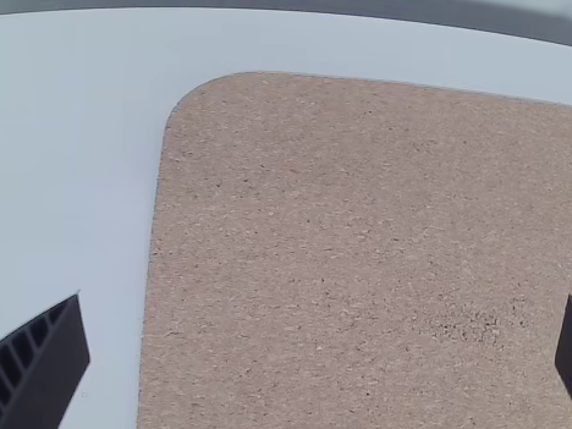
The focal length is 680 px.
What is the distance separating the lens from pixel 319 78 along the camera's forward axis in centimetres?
30.6

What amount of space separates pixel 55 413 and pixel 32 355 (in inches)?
0.52

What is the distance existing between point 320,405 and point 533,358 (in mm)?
88

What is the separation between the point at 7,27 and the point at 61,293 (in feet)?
0.52

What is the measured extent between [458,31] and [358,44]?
0.06 m

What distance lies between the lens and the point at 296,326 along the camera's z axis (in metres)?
0.25

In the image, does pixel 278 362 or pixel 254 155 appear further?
pixel 254 155

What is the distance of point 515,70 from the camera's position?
1.071ft

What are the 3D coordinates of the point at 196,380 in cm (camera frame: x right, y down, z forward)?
(-3.3, 5.9, 23.5)

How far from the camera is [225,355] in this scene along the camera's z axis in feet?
0.79

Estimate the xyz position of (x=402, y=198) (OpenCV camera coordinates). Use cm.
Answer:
(4.8, -0.7, 27.8)

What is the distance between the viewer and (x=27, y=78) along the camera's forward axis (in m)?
0.30

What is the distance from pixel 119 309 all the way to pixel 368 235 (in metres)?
0.10

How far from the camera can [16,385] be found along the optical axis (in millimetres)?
100

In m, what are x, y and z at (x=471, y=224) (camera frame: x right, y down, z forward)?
(0.077, 0.004, 0.275)

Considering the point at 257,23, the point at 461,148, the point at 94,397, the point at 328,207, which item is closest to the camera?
the point at 94,397

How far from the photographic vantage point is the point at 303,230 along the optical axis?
26.7 cm

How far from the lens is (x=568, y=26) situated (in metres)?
0.68

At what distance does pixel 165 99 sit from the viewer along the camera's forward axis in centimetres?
29.5

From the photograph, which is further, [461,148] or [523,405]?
[461,148]

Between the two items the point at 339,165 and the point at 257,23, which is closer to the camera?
the point at 339,165

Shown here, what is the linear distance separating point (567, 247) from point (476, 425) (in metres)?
0.09

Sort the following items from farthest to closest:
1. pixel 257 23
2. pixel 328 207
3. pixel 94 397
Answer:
pixel 257 23, pixel 328 207, pixel 94 397
